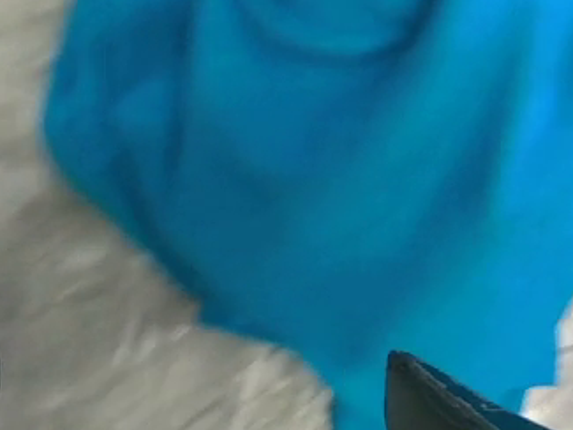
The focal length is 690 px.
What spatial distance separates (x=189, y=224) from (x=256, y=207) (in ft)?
0.074

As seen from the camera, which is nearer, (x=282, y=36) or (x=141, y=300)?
(x=282, y=36)

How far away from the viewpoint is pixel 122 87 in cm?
19.1

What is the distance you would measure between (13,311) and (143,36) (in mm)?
86

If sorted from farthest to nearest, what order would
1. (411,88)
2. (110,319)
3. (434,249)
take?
(110,319)
(434,249)
(411,88)

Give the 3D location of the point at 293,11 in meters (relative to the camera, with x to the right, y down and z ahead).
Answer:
(0.001, -0.048, 0.169)

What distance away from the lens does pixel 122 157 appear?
197 mm

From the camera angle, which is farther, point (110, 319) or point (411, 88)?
point (110, 319)

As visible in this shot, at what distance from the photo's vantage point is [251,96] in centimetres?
17.5

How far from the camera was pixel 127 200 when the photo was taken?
0.203 metres

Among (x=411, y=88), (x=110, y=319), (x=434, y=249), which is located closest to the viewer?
(x=411, y=88)

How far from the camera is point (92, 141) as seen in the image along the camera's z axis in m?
0.194

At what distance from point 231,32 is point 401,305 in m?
0.088

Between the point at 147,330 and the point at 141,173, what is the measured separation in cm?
5.4

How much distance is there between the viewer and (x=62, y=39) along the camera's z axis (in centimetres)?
19.5

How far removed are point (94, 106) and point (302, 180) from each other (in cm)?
6.3

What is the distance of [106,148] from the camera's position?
19.5 centimetres

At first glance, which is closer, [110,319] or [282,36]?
[282,36]

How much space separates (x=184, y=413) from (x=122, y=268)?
0.057m

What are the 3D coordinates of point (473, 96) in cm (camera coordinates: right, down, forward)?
(4.3, -2.7, 16.7)

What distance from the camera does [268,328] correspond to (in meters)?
0.224

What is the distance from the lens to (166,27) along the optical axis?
0.183 m

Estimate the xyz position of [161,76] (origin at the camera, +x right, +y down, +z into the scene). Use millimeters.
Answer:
(-34, -37, 187)
